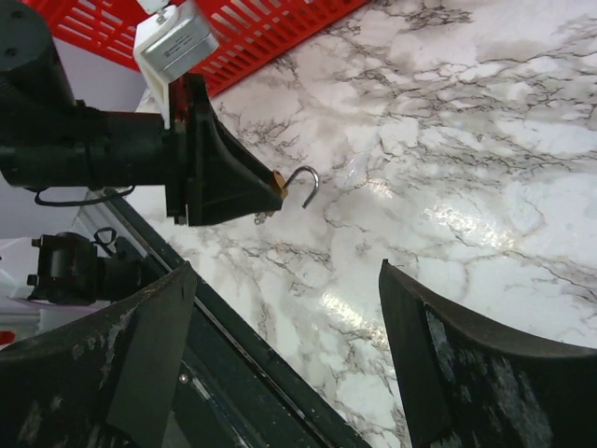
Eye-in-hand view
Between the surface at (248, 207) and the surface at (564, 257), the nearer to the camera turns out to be the surface at (564, 257).
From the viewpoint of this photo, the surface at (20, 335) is 76.0 cm away.
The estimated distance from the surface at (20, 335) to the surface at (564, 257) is 94.9 cm.
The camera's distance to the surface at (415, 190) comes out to 33.4 cm.
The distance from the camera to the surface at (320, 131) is 41.5 cm.
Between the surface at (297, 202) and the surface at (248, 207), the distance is 10.4 cm.
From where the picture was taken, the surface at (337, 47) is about 42.7 cm away.
